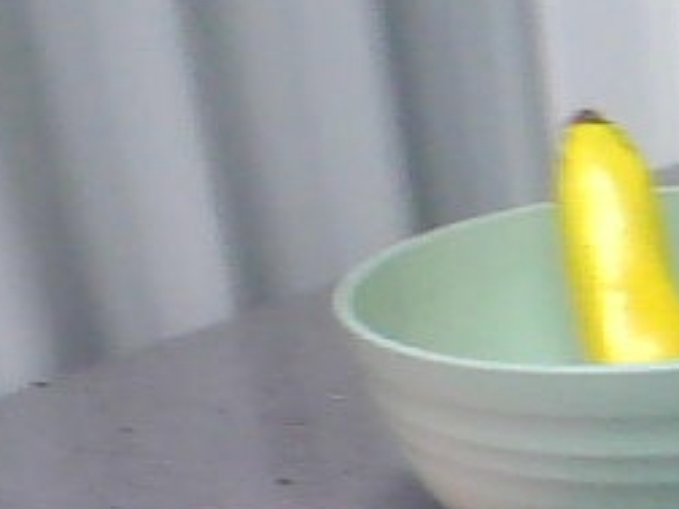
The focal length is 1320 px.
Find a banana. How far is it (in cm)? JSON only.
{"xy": [631, 308], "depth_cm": 45.0}
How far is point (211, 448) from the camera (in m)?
0.583
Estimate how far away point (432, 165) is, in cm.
87.0
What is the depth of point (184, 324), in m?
0.801
